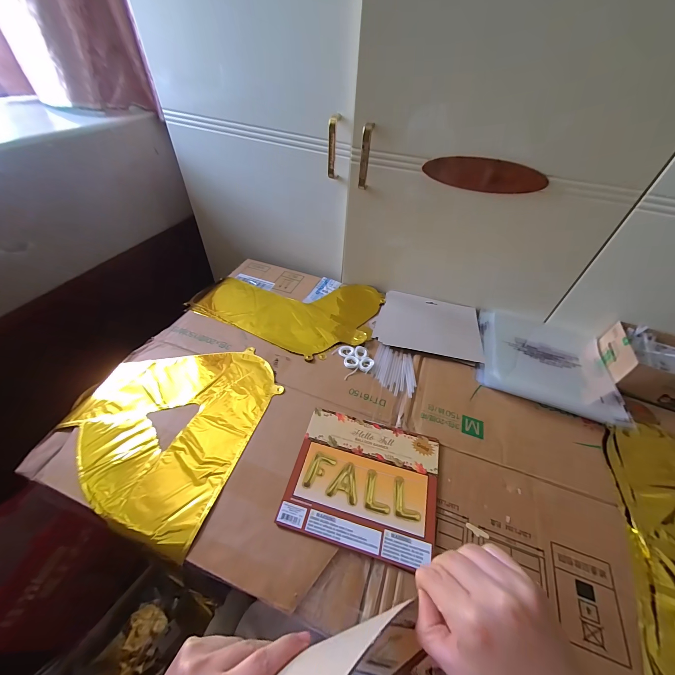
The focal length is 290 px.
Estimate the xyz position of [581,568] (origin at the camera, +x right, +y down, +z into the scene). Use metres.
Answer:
(0.295, 0.279, 0.355)

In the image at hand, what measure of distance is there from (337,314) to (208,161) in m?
0.62

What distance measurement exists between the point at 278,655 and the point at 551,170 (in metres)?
0.84

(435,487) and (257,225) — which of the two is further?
(257,225)

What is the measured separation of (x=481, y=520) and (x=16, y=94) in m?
1.76

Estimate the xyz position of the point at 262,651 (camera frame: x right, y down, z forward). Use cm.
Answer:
(-5.4, 22.5, 21.0)

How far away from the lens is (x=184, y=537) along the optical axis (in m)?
0.35

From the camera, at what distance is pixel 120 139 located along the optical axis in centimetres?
91.9

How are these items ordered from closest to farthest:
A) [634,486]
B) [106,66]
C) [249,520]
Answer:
[249,520], [634,486], [106,66]

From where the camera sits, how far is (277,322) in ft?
2.03

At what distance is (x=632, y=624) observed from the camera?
0.32 m

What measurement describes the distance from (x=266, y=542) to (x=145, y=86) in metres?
1.12

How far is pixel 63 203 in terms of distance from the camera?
2.677 feet

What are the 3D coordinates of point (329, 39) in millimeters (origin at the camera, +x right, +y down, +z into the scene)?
(-21, -807, 793)

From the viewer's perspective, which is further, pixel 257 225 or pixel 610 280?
pixel 257 225

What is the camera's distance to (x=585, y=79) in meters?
0.51

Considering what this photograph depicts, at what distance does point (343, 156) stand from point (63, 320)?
761 mm

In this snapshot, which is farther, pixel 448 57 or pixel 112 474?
pixel 448 57

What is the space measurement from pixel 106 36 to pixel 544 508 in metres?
1.46

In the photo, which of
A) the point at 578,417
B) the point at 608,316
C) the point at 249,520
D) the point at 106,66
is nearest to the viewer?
the point at 249,520

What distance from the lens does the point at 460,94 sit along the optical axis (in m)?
0.58

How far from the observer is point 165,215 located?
1.26 metres

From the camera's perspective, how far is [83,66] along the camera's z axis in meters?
0.76
